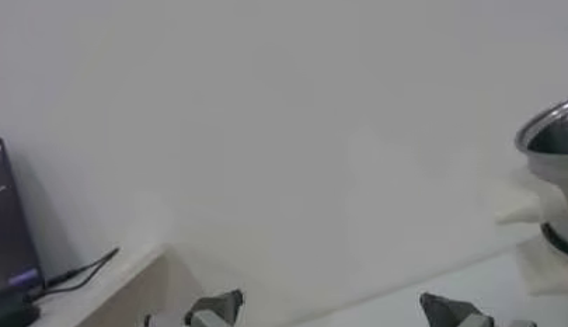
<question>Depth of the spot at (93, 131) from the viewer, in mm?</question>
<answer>747 millimetres</answer>
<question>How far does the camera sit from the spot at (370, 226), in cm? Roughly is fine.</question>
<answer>68 centimetres</answer>
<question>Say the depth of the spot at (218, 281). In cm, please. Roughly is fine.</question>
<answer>74 centimetres</answer>
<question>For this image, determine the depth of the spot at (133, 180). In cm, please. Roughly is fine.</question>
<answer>75 centimetres</answer>
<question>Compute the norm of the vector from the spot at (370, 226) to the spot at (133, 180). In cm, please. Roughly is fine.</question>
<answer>38 centimetres</answer>
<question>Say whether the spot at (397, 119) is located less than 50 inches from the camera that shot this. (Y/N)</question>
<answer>Y</answer>
